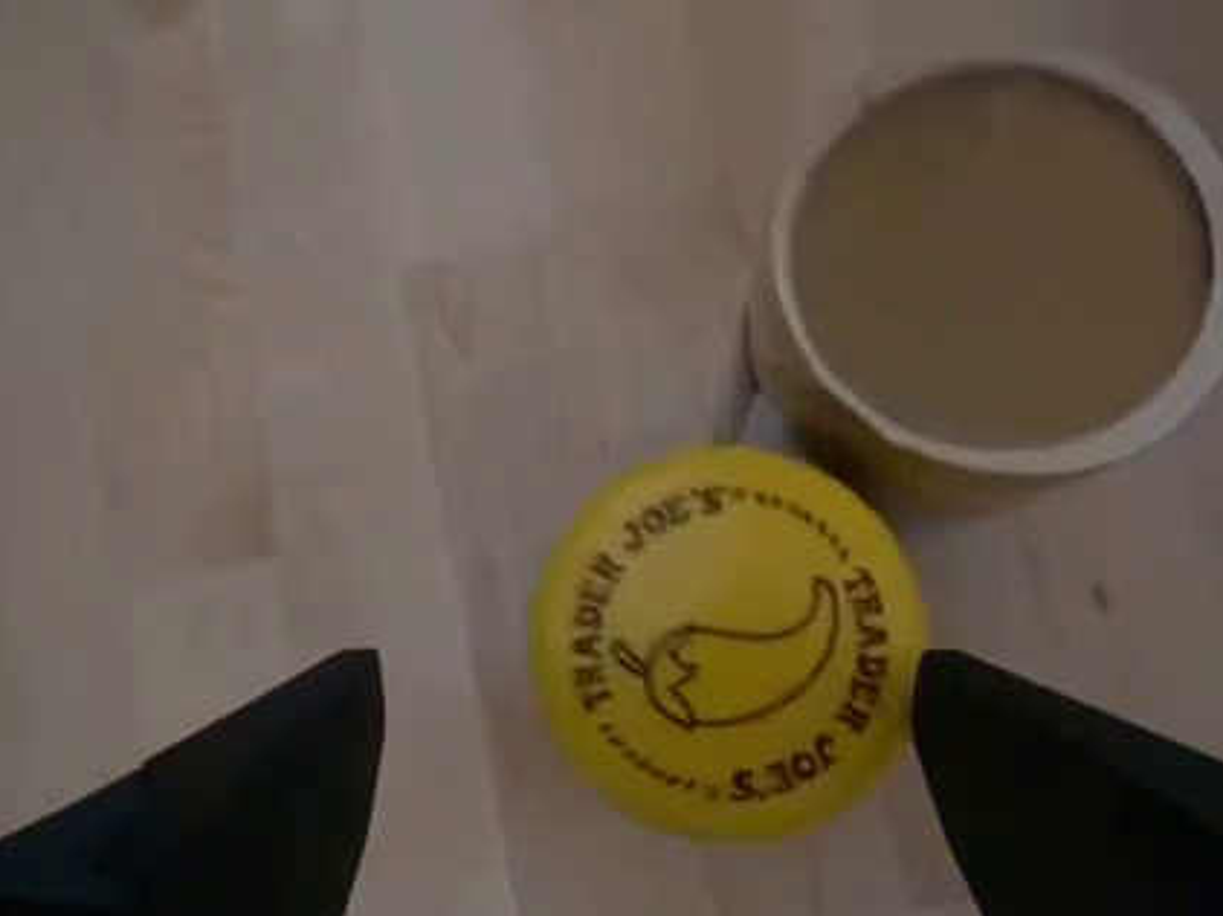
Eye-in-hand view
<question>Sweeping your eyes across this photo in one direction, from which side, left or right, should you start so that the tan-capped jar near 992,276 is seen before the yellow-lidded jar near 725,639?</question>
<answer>right</answer>
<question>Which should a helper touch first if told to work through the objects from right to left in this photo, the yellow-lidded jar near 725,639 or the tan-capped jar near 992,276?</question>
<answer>the tan-capped jar</answer>
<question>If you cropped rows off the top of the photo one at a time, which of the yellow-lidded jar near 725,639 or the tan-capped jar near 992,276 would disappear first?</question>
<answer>the tan-capped jar</answer>
